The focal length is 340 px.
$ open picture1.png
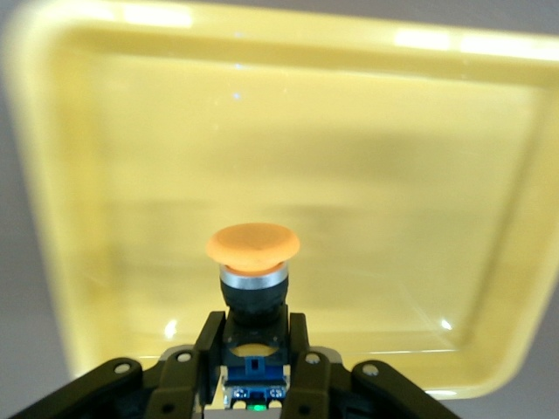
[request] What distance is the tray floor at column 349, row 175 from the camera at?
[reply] About 22.6 cm.
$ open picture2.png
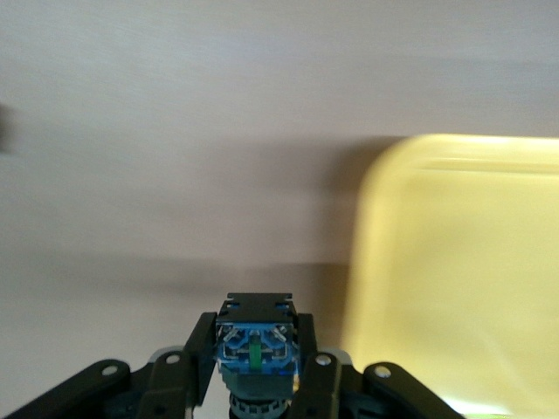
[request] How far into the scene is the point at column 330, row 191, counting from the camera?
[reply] About 21.2 cm.
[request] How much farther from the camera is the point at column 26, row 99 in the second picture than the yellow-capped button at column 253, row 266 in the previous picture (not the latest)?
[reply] 6.7 cm.
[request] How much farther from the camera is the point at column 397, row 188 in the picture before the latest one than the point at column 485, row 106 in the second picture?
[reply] 3.5 cm.
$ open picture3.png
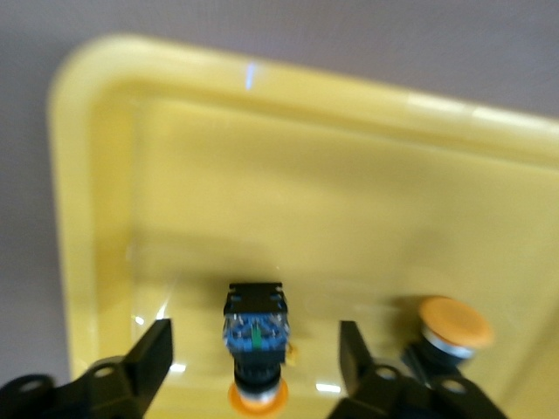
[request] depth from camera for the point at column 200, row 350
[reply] About 22.4 cm.
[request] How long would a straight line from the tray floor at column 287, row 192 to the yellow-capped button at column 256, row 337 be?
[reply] About 8.0 cm.
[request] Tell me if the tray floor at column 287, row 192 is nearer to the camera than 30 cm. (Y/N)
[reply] Y.
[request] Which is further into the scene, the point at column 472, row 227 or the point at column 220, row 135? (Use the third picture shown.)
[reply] The point at column 472, row 227.
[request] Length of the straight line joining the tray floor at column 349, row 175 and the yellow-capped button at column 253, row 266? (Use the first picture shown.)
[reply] About 12.3 cm.
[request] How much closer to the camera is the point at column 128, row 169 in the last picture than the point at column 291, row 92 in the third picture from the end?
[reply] 3.3 cm.
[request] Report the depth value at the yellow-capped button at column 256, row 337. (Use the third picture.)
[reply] About 18.2 cm.
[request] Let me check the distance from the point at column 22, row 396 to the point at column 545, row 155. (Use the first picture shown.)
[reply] About 43.1 cm.
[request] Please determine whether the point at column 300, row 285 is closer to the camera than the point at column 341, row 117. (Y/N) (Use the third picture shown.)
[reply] N.
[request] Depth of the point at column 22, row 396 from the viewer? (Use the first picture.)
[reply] About 26.7 cm.
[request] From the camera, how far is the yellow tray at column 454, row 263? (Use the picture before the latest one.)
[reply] About 22.9 cm.
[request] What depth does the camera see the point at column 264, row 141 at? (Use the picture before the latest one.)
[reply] About 20.3 cm.
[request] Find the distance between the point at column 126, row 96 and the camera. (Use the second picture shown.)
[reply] About 19.5 cm.
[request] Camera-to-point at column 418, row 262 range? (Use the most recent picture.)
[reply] About 20.6 cm.
